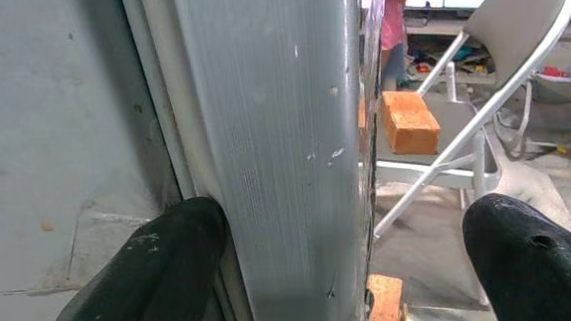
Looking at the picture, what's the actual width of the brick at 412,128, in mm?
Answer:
Roughly 120 mm.
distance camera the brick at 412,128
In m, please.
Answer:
Roughly 0.86 m.
